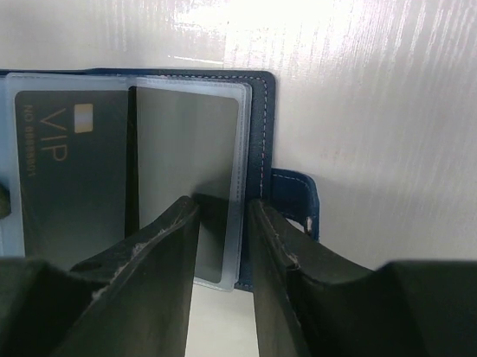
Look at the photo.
Question: A point further along the ray from the plain grey card at x=187, y=149 past the dark card marked VIP at x=74, y=176 lies on which side of the dark card marked VIP at x=74, y=176, right or left?
Answer: Left.

Question: A point further along the ray from the dark card marked VIP at x=74, y=176 past the plain grey card at x=187, y=149 lies on which side of the plain grey card at x=187, y=149, left or right?
Answer: Right.

